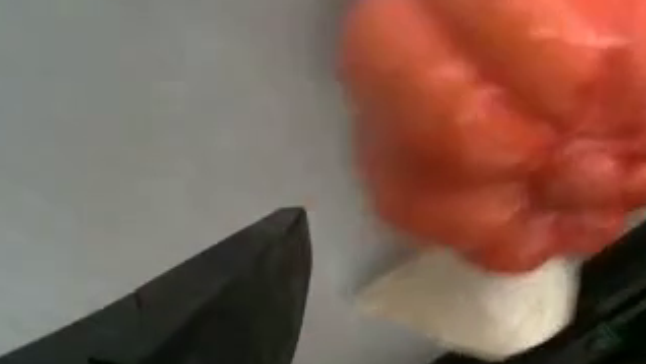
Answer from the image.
pixel x=66, y=76 depth from viewpoint (centimeters): 16
pixel x=612, y=312 depth value (centimeters): 21
pixel x=1, y=332 distance from lens (centimeters): 21
